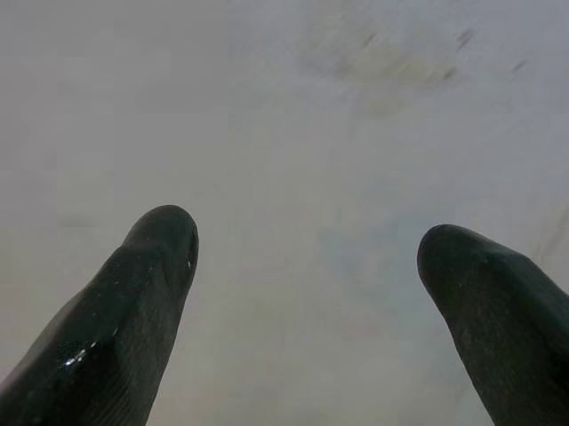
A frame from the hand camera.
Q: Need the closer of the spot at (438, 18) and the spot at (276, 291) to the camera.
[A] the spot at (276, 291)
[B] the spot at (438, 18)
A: [B]
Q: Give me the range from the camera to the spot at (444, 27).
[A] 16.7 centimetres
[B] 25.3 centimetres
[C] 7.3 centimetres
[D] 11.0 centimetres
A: [B]
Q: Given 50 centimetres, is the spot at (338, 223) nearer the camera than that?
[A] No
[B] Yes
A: [B]
